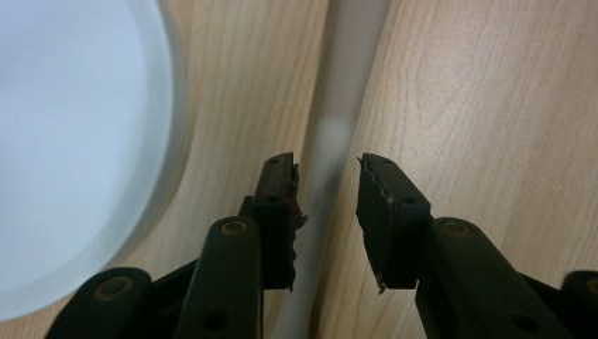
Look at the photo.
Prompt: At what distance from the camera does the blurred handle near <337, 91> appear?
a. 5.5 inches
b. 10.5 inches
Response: a

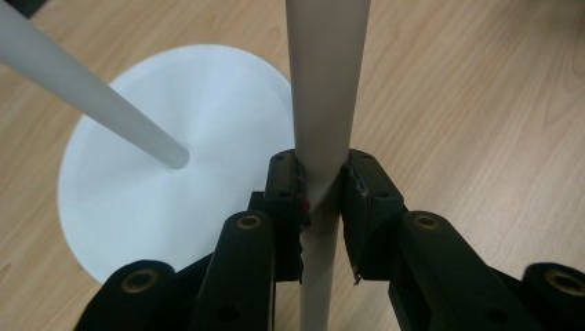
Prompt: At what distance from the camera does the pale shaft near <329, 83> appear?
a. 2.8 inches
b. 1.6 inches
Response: a

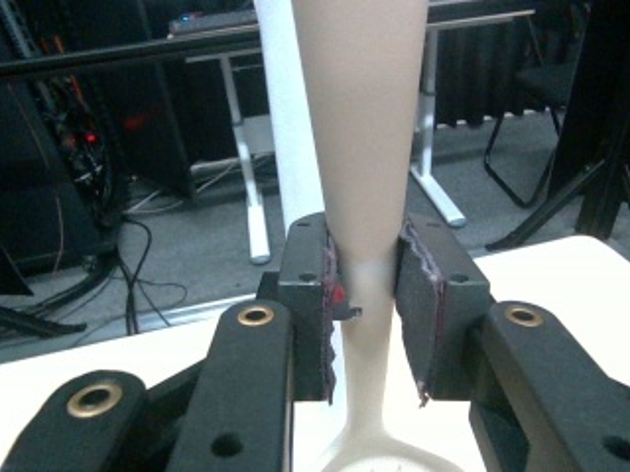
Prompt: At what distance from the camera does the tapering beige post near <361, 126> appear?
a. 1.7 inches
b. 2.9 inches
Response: b

